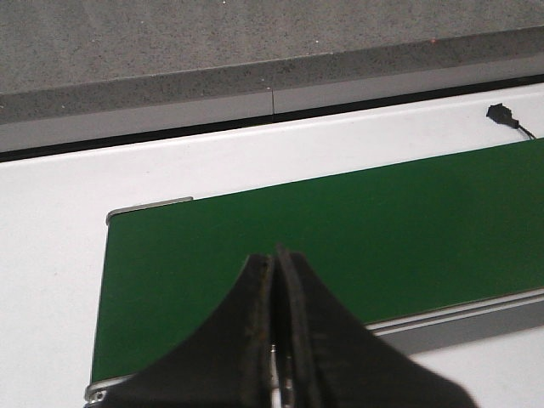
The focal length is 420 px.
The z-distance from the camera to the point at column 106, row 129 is 546mm.
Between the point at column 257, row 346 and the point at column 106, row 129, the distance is 531mm.
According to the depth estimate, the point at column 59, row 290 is 405mm from the camera.
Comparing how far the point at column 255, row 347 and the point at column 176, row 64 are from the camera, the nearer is the point at column 255, row 347.
